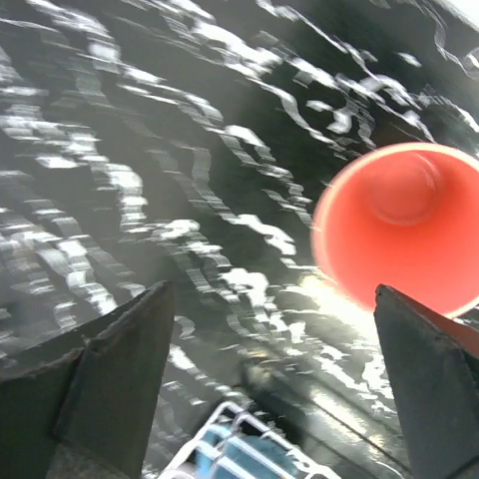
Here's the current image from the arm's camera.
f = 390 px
1. Which way, and how far, should the hand shift sideways to be centered on the dish rack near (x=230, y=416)? (in cm) Answer in JSON. Use signs: + is right.
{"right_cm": -4.7}
2. How far ahead of the fingertips, in the direction they point, is the dish rack? (in cm) Answer in JSON.
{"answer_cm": 4.1}
